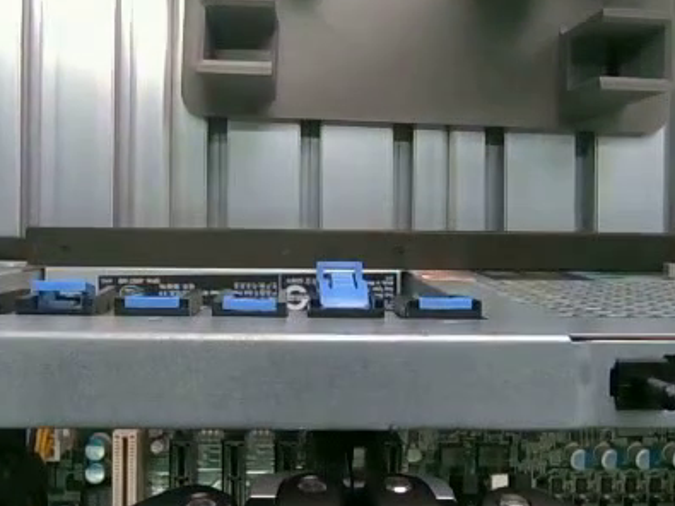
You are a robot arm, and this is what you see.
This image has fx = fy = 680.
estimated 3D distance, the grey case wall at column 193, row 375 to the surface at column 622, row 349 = 3.0in
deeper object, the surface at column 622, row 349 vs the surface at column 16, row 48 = The surface at column 16, row 48
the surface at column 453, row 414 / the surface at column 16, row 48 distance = 9.6in
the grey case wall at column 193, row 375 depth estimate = 4.6in
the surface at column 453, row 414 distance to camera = 4.8in
